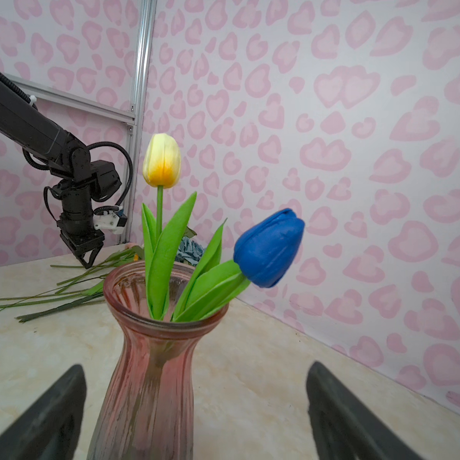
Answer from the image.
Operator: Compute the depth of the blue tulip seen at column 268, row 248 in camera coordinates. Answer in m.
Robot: About 0.141 m from the camera.
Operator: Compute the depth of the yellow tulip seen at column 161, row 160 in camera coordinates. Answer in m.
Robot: About 0.217 m from the camera.
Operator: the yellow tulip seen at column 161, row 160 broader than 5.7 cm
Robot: No.
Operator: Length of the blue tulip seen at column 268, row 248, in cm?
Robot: Estimated 4.2 cm.
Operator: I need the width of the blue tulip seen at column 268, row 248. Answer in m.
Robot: Somewhere near 0.028 m.
